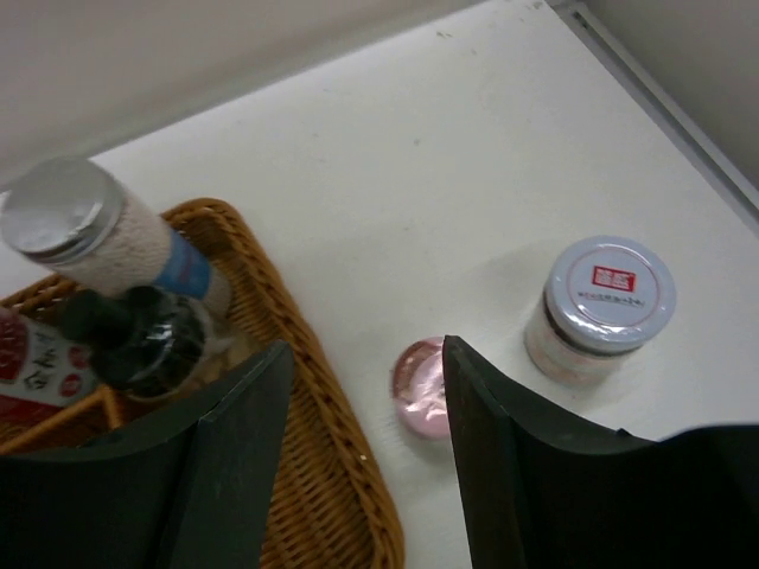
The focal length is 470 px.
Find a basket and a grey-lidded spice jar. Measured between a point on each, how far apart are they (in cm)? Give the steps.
Basket: at (333, 518), depth ~ 29.2 cm
Grey-lidded spice jar: at (69, 218), depth ~ 22.7 cm
Gap across the image ~ 21.8 cm
Depth gap = 29.2 - 22.7 = 6.5 cm
Straight-line distance = sqrt(gap across the image**2 + depth gap**2) = sqrt(21.8**2 + 6.5**2) = 22.7 cm
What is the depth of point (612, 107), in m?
0.402
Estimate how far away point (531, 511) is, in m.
0.064
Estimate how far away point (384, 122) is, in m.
0.431
